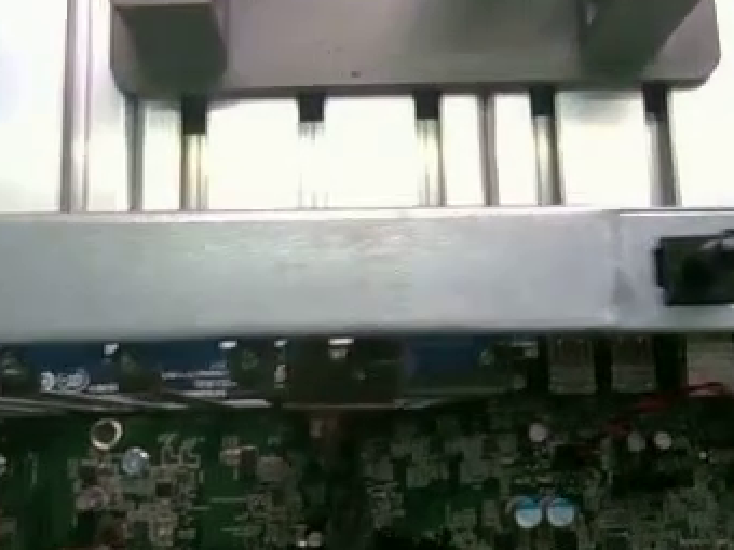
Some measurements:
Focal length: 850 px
[request] How far away from the viewer does the surface at (411, 29) sit? Report lengths in millimetres. A rough figure will do.
[reply] 290 mm.
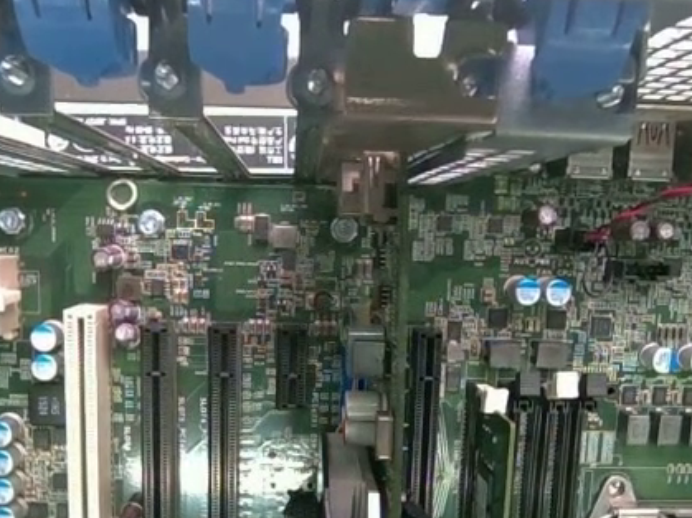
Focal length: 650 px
[request] How far away from the viewer does the surface at (557, 282) sit? Report lengths in millimetres. A rough figure will do.
[reply] 200 mm.
